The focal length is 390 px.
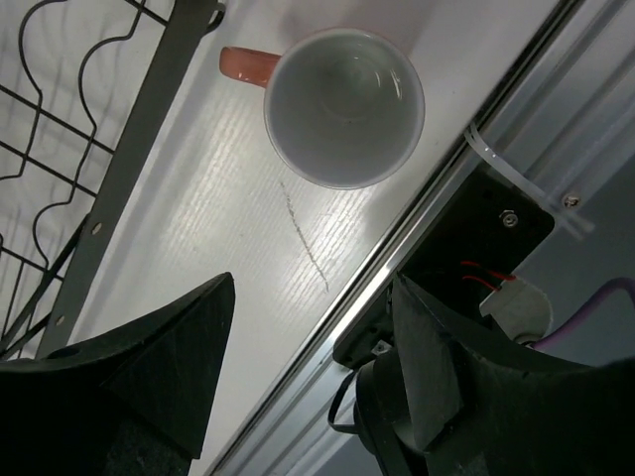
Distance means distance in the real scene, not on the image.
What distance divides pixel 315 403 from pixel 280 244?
181mm

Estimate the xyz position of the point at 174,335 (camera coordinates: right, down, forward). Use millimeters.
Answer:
(-37, 24, 94)

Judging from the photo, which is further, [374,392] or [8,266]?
[8,266]

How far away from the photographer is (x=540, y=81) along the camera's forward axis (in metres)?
0.233

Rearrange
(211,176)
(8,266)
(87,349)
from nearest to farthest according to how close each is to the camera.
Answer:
(87,349) → (211,176) → (8,266)

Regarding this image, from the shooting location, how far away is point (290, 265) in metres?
0.313

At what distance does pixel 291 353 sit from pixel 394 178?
0.190 m

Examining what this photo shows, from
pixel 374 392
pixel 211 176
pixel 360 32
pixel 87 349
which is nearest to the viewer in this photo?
pixel 87 349

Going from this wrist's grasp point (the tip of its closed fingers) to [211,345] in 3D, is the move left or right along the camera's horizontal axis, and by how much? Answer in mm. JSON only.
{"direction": "left", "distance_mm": 31}

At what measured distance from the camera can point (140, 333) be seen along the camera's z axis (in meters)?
0.089

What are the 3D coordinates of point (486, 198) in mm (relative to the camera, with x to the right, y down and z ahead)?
(109, -25, 263)

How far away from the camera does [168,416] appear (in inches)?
3.56

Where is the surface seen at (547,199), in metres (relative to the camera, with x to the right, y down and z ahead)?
(0.152, -0.025, 0.266)

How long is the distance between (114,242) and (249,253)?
0.112 meters

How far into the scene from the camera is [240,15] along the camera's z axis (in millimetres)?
230

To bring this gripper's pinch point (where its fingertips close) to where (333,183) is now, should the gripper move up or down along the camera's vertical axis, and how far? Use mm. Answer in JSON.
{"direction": "up", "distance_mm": 43}

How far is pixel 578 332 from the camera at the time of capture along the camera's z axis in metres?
0.319

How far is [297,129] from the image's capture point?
190mm

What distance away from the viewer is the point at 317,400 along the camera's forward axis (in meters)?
0.384

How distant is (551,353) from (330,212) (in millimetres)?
226

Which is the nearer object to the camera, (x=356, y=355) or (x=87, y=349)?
(x=87, y=349)

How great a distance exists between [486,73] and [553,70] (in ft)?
0.124

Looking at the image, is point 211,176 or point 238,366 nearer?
point 211,176

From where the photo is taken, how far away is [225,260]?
31.6 cm

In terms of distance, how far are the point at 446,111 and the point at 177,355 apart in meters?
0.220

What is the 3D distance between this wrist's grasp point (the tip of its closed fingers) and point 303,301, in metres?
0.185

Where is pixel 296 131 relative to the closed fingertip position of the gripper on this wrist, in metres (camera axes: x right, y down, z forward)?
(-0.009, -0.069, 0.041)
